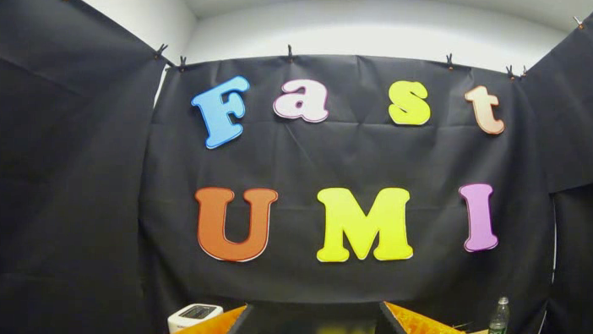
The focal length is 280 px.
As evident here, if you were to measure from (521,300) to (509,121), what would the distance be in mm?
857

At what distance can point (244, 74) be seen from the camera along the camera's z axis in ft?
3.680

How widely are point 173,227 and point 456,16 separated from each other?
2.108m

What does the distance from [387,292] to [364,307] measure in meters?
0.094

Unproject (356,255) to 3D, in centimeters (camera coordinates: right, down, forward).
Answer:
(19.2, 32.7, 81.9)

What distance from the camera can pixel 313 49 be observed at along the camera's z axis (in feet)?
3.940

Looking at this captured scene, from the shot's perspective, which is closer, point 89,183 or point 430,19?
point 89,183

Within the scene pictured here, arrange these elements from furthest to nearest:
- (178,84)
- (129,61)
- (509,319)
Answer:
(178,84), (129,61), (509,319)

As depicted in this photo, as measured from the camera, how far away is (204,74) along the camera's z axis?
3.728 ft

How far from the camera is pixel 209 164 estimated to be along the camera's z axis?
98.5 centimetres

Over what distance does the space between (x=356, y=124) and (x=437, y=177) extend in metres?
0.379

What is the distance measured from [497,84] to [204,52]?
168.8cm

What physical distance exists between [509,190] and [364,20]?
139.3cm

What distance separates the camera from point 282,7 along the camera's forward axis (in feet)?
5.464

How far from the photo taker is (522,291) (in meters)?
0.628

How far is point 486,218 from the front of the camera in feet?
2.586

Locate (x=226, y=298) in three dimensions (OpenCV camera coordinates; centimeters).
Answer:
(-24.6, 49.3, 78.7)

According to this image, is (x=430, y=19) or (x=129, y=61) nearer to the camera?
(x=129, y=61)

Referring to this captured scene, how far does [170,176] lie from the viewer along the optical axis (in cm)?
94.8

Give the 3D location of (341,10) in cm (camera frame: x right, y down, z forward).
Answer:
(28.0, -125.6, 158.3)

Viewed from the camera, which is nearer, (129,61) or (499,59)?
(129,61)

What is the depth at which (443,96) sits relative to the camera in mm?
1017

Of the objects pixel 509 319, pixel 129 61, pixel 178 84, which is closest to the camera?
pixel 509 319
